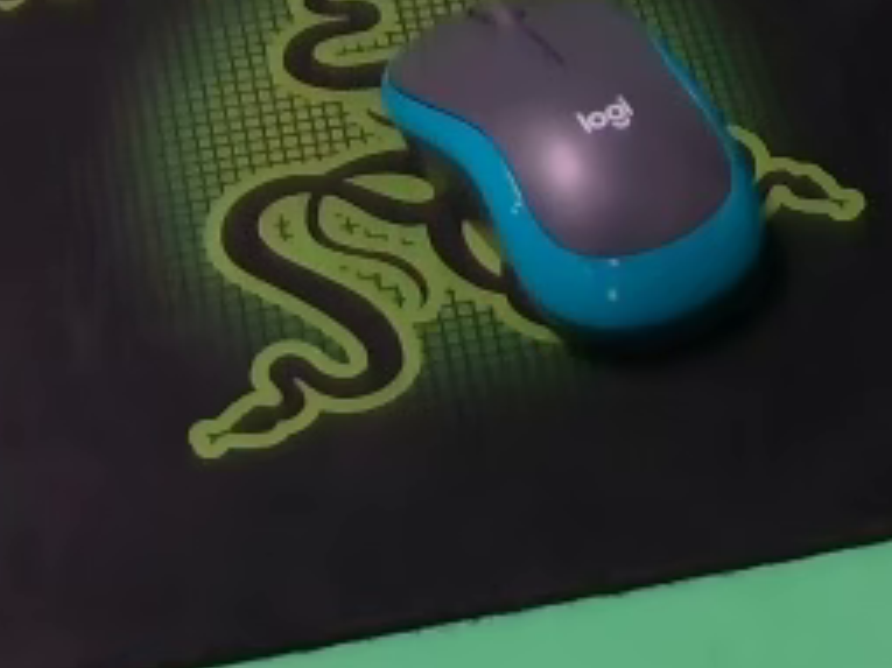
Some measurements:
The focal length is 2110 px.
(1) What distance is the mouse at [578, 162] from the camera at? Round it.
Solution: ~0.42 metres.
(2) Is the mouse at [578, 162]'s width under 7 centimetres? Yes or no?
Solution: Yes.
